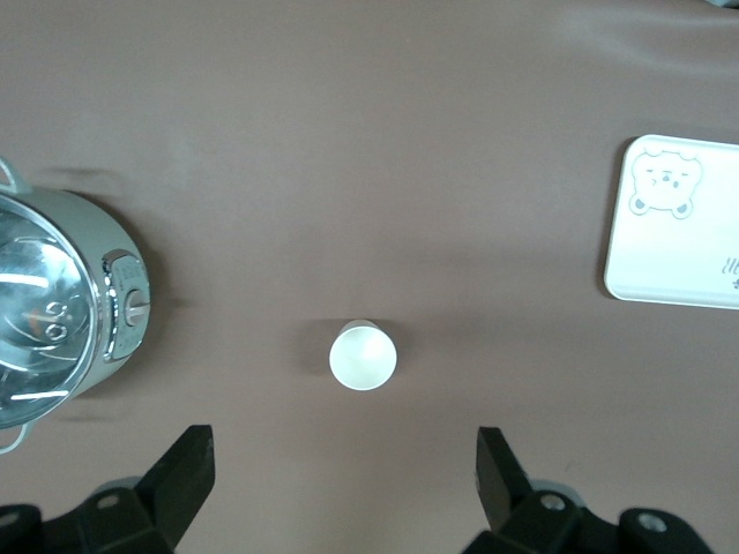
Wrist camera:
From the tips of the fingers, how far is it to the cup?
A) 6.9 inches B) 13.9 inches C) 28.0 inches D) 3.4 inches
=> B
